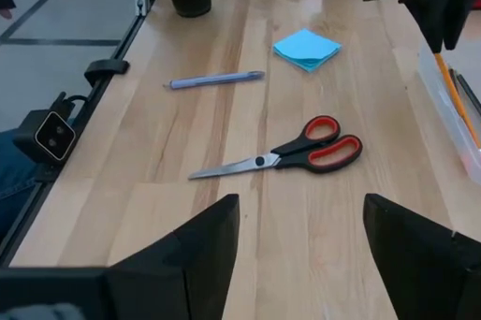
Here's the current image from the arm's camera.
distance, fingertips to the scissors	23.6 centimetres
